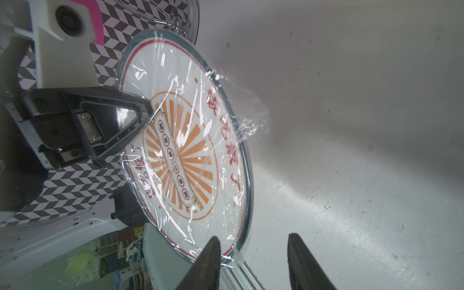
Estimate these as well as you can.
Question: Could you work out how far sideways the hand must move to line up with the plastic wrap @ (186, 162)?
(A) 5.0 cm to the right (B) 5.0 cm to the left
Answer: B

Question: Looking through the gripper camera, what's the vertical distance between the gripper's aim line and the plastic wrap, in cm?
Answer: 1.3 cm up.

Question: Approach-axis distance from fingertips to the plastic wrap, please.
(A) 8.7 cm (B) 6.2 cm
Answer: B

